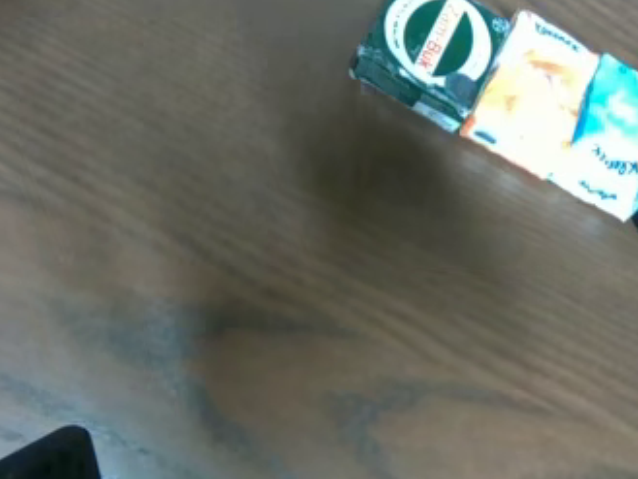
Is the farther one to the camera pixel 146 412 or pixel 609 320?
pixel 609 320

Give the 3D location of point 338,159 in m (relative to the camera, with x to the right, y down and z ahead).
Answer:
(0.010, -0.038, 0.305)

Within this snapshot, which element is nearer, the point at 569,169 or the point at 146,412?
the point at 146,412

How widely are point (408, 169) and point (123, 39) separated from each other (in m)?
0.146

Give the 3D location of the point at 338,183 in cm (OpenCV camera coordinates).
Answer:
(1.0, -2.7, 30.2)

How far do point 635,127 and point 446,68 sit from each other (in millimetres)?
101

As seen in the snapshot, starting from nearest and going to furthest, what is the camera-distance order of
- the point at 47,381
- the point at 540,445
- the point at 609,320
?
1. the point at 47,381
2. the point at 540,445
3. the point at 609,320

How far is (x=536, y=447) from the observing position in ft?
0.934

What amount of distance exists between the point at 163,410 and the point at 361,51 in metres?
0.184

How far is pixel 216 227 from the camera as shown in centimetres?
28.7

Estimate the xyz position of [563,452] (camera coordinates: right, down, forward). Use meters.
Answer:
(0.116, 0.101, 0.286)

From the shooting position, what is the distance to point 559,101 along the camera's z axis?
30.2 centimetres

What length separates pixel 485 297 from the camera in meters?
0.299

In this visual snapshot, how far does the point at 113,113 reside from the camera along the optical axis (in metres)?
0.293

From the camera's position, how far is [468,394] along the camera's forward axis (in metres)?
0.286

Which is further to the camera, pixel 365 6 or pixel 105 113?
pixel 365 6

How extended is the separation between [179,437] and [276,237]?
0.093 meters

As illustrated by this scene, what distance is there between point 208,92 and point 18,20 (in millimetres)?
87

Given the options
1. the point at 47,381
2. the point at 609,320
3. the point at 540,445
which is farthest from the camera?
the point at 609,320

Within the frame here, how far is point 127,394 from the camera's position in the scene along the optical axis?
26.4 centimetres

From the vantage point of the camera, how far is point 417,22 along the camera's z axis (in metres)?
0.304

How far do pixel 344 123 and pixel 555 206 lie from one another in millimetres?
118

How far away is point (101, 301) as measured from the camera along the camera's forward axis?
0.892ft
